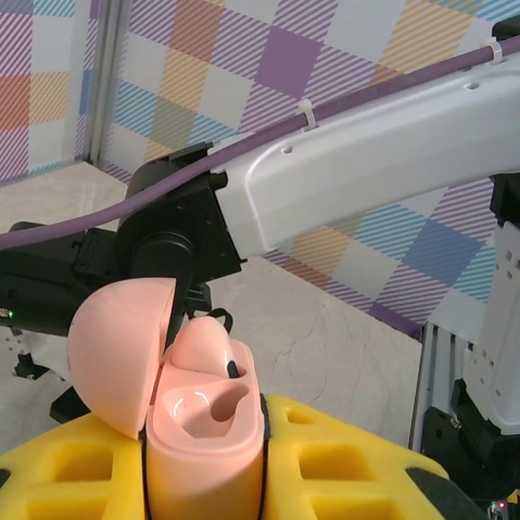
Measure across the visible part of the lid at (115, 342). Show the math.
Physical size ≈ 3.0 cm
Opposite edges: (96, 415), (133, 279)
Apparent size = √((133 − 96)² + (415 − 279)²) = 141 px
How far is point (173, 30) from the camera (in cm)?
74.9
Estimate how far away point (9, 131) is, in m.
0.715
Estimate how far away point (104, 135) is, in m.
0.897
